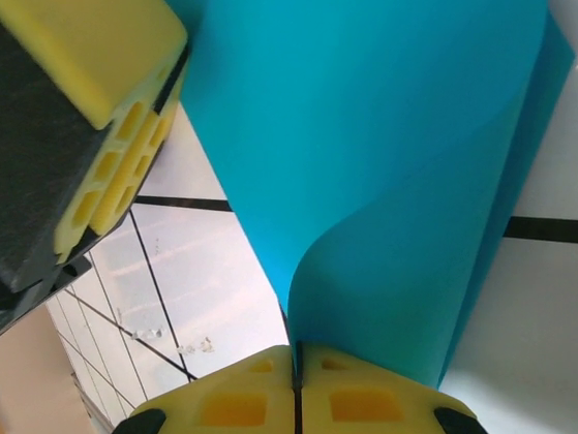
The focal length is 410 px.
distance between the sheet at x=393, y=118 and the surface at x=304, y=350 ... 50 millimeters
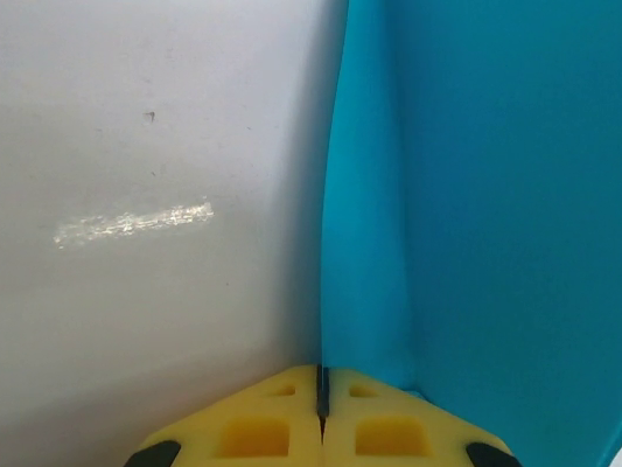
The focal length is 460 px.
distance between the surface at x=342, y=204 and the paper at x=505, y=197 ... 32 millimeters
